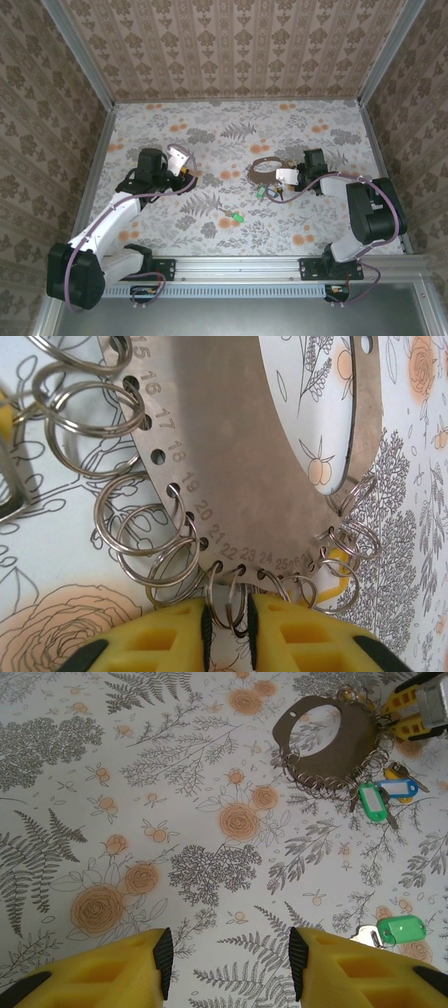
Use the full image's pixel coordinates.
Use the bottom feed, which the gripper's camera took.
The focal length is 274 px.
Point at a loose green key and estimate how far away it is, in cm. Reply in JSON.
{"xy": [401, 929], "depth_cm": 24.5}
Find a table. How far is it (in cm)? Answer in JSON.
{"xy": [210, 812], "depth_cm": 27.1}
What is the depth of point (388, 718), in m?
0.356
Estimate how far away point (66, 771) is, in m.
0.267
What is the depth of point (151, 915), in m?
0.224
